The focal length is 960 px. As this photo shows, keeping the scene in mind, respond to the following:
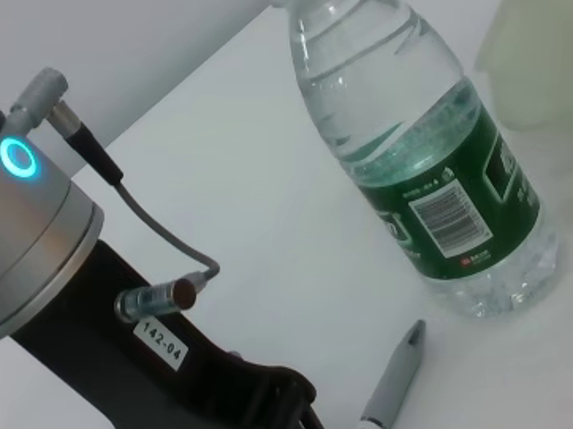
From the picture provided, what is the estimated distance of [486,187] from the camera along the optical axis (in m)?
0.364

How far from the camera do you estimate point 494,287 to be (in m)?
0.388

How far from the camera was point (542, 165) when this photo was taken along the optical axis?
46.5cm

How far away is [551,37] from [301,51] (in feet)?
0.576

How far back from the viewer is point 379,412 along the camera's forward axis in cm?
38.7

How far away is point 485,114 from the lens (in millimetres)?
369

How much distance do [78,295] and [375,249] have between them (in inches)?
8.89

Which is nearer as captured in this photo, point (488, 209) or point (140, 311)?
point (140, 311)

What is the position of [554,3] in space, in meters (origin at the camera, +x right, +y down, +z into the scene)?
(0.134, -0.106, 0.482)

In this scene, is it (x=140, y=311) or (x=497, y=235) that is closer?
(x=140, y=311)

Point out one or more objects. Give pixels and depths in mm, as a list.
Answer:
- bottle [412,133]: 350 mm

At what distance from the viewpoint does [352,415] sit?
40.8cm

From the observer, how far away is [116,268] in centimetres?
30.9

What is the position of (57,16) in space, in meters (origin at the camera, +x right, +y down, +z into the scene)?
(-0.199, -0.172, 0.831)

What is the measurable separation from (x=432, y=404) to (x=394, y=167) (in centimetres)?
10.0

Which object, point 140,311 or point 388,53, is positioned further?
point 388,53

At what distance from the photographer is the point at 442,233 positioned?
37.1cm

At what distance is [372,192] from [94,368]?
0.128m
